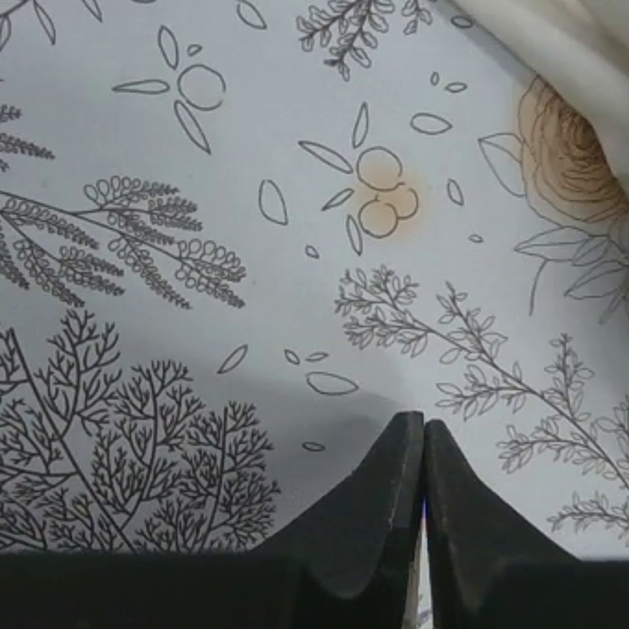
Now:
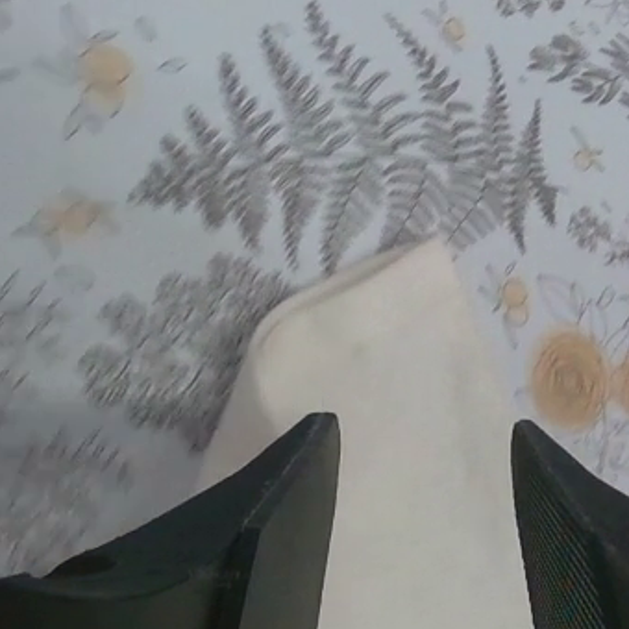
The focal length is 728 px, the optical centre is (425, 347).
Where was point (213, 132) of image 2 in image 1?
out of view
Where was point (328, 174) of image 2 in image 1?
out of view
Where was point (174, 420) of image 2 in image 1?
out of view
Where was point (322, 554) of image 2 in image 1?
on the gripper
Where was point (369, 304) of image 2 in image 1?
out of view
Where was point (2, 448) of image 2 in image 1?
out of view
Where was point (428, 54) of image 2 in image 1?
out of view
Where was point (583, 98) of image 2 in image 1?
out of view
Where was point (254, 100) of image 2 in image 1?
out of view
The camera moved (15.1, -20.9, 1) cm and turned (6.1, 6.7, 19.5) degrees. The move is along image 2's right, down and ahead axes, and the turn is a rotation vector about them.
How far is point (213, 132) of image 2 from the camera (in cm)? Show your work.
Match in image 1: out of view, so can't triangulate
Estimated depth ≈ 22.0 cm
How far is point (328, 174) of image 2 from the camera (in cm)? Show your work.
Match in image 1: out of view, so can't triangulate
Estimated depth ≈ 23.8 cm
